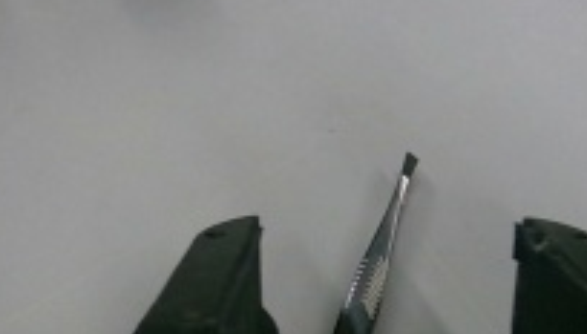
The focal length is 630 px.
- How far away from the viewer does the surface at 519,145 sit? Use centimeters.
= 14.1
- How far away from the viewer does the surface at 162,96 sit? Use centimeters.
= 15.3
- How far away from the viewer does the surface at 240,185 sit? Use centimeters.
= 14.0
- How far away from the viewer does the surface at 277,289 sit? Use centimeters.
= 12.8
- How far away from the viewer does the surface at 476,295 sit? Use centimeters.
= 12.4
